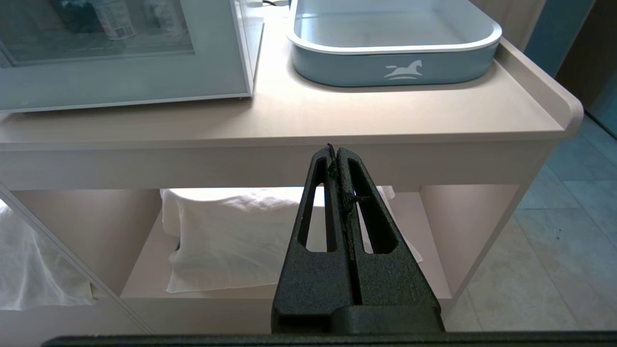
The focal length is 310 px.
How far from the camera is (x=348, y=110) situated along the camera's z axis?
44.8cm

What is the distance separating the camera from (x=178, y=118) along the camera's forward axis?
0.447 metres

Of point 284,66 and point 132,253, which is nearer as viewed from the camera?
point 284,66

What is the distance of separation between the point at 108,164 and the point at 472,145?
1.650 feet

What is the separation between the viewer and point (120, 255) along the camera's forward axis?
2.576 feet

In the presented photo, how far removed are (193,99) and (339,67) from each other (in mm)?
219

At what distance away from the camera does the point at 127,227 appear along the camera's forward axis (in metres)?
0.812

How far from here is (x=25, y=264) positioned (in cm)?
76.7

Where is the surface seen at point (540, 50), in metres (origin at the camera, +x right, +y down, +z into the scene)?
(1.224, -0.655, 1.675)

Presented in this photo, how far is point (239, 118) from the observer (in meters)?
0.441

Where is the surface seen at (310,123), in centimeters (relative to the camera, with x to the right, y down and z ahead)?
(0.0, -6.8, 42.8)

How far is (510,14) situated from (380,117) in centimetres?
80.1

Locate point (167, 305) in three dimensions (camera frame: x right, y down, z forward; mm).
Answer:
(-367, 338, 807)

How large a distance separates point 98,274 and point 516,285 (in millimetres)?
1320

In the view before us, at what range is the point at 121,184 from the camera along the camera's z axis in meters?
0.478

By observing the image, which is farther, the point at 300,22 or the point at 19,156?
the point at 300,22

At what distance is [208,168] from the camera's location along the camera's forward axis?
1.482 ft

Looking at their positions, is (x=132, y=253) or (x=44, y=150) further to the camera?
(x=132, y=253)

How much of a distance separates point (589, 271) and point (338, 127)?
1.329 metres

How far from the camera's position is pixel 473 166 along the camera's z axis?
44.5 centimetres

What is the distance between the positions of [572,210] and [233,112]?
155.8cm
